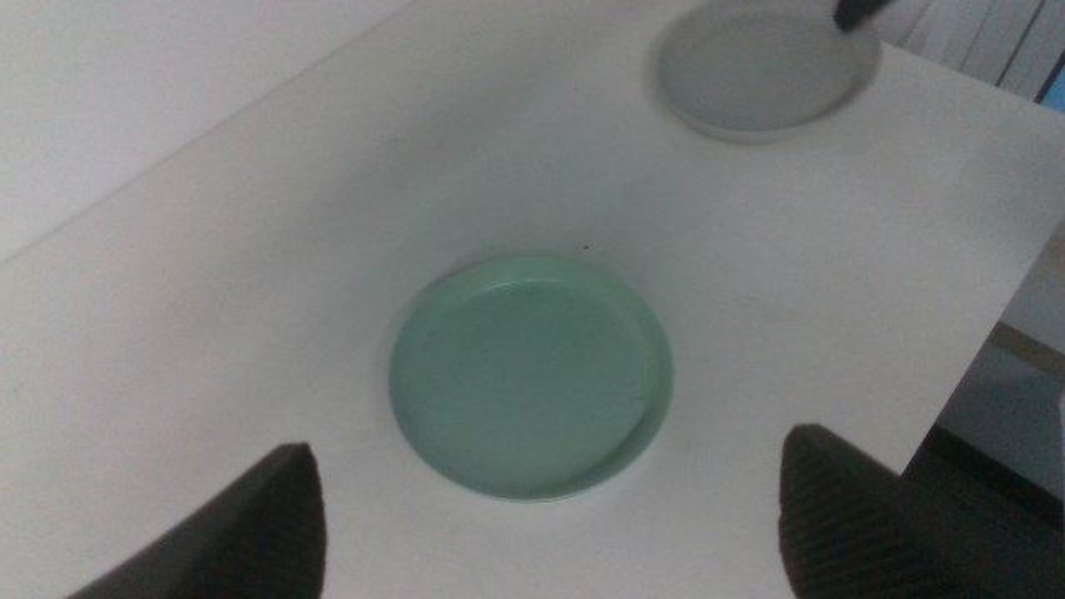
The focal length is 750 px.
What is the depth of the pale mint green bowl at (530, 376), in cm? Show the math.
Real size ≈ 18.8 cm
Edges: (390, 379), (671, 379)
Size in the image = 671 - 390 = 281 px
Depth = focal length × real size / size in the image = 750 × 18.8 / 281 = 50.2 cm
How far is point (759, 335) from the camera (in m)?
0.529
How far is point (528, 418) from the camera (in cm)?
49.6
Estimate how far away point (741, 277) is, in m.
0.562
